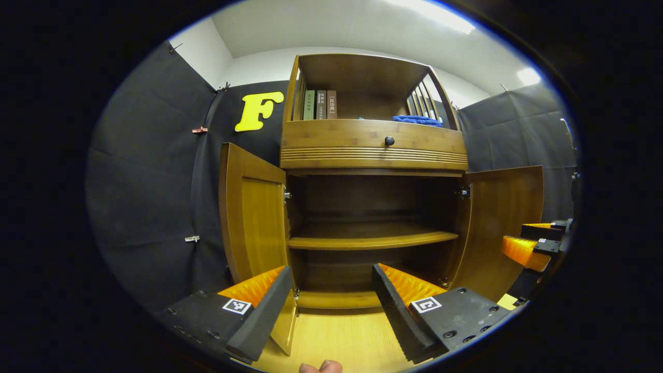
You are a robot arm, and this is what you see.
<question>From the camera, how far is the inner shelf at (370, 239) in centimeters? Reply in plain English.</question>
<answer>Approximately 48.5 cm.</answer>
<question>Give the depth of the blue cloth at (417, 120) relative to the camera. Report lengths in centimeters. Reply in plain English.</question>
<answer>50.1 cm from the camera.</answer>
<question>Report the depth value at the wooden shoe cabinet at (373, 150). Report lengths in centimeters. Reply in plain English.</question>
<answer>The camera is 41.8 cm from the wooden shoe cabinet at (373, 150).</answer>
